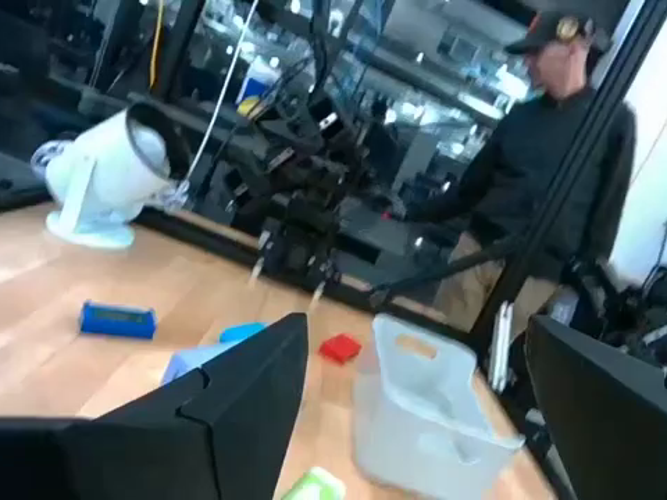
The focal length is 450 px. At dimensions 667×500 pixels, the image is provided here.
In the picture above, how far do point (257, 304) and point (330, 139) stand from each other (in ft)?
0.83

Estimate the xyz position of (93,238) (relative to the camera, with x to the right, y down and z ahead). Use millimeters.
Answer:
(-314, -15, 620)

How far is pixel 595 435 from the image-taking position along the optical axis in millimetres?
73

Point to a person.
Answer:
(535,153)

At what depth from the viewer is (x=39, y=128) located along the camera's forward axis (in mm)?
3335

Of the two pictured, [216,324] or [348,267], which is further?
[348,267]

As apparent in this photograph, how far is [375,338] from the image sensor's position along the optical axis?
1.589 ft

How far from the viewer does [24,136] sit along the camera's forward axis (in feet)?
11.05

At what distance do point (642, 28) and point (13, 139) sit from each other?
387.8 centimetres

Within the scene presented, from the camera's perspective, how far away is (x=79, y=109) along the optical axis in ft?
6.68

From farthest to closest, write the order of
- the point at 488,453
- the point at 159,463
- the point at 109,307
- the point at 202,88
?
the point at 202,88 → the point at 109,307 → the point at 488,453 → the point at 159,463

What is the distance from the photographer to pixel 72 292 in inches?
19.38

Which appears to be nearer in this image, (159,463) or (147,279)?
(159,463)

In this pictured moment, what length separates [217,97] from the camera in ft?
4.62

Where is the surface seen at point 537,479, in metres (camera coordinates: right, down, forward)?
(0.239, 0.271, 0.504)

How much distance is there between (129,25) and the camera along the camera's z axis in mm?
2417

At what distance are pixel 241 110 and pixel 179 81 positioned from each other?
271 mm

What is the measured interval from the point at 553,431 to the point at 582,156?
0.75 m
